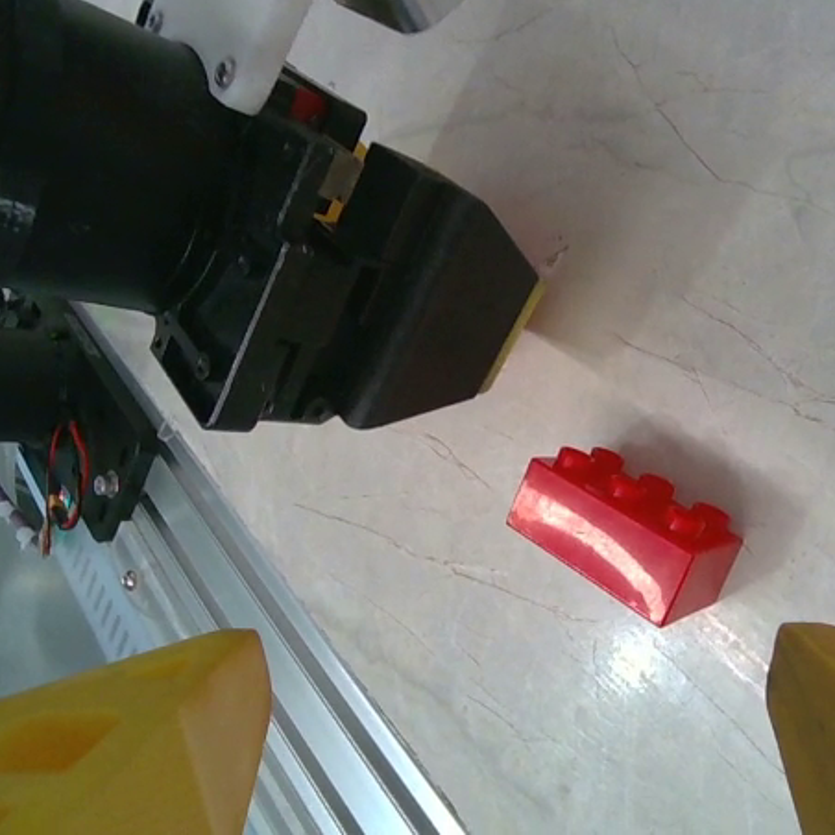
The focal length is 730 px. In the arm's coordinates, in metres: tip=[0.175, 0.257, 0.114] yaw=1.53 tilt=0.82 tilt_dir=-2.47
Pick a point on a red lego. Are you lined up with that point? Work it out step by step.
Red lego: pixel (658, 556)
Going straight down, the gripper lands at: (762, 577)
Error right in the picture ≈ -0.012 m
Error up in the picture ≈ 0.008 m
Picture right, in the arm's axes = (cos(yaw), sin(yaw)) = (cos(1.53), sin(1.53)) = (0.041, 0.999)
Picture up, in the arm's axes = (-sin(yaw), cos(yaw)) = (-0.999, 0.041)
Move = error right × picture right + error up × picture up = -0.012 × (0.041, 0.999) + 0.008 × (-0.999, 0.041) = (-0.008, -0.012) m
Target = tip + move = (0.175, 0.257) + (-0.008, -0.012) = (0.167, 0.245) m
Distance to move = √((-0.008)² + (-0.012)²) = 0.014 m
Lined up (within 0.02 m)? 0.014 < 0.02, so yes
